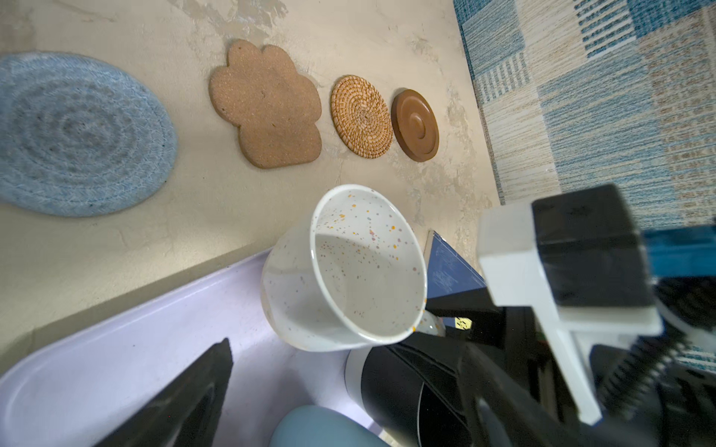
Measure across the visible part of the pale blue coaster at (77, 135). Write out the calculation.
True size ≈ 10.6 cm
Opposite edges: (88, 57), (88, 216)
Apparent size = 216 - 57 = 159 px
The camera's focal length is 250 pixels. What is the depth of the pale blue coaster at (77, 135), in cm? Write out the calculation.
Distance = focal length · true size / apparent size = 250 · 10.6 / 159 = 16.7 cm
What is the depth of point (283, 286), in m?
0.144
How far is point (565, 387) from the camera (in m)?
0.116
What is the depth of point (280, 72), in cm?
26.7
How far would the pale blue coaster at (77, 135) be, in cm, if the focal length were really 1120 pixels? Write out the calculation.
Distance = focal length · true size / apparent size = 1120 · 10.6 / 159 = 74.7 cm
